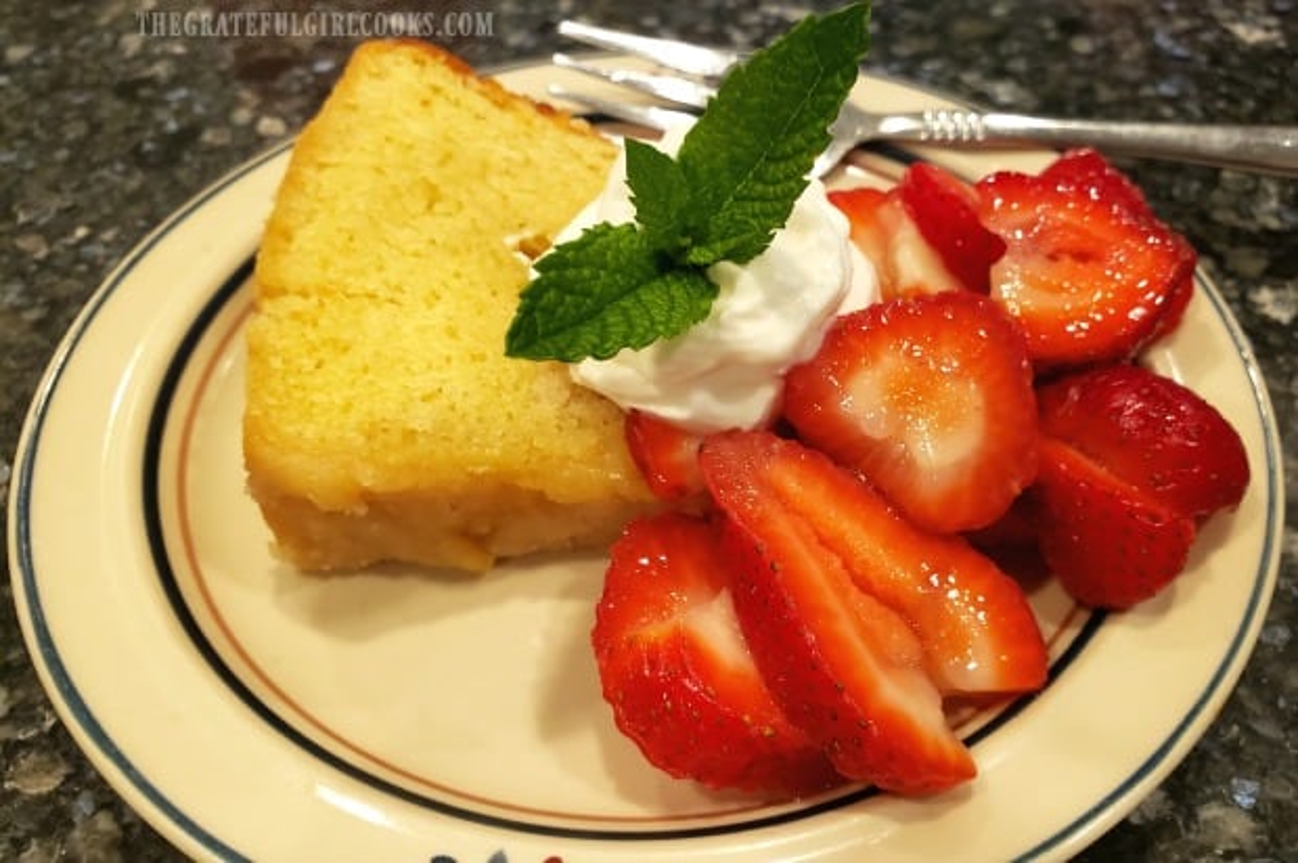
the whipped cream dollop, width
[cm]
=> 4.1
Please work out how wide the green mint leaf at <606, 298> is. [cm]
=> 1.7
Taking depth into account, what's the distance between the slice of yellow cake at <423, 332> and the green mint leaf at <606, 298>? [cm]
=> 3.9
How long is the green mint leaf at <606, 298> please? [cm]
=> 2.6
How much does the red strawberry at <825, 625> measure along its longest side? [cm]
=> 5.1
Determine whether the whipped cream dollop or the fork tine at <654, 49> is closer to the camera.
=> whipped cream dollop
how wide would u say the fork tine at <654, 49> is
[cm]
=> 0.4
